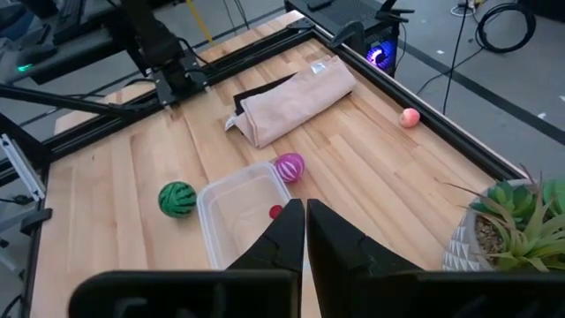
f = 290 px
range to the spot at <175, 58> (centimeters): 65.6
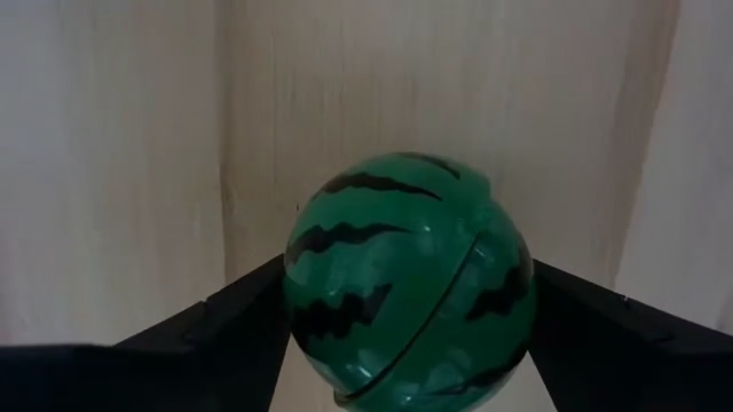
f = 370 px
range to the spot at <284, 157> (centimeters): 12.0
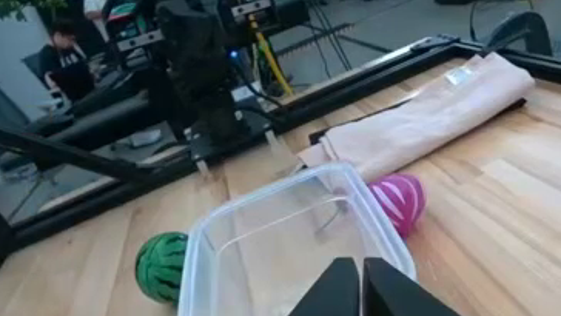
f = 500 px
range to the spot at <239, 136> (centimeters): 73.7
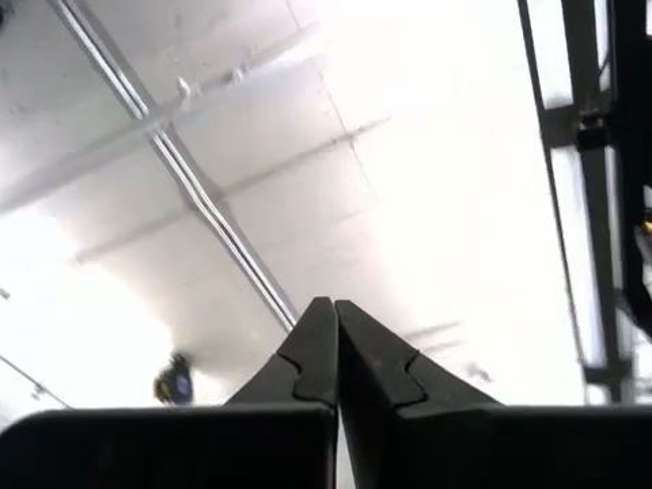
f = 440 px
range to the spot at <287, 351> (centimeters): 7.6
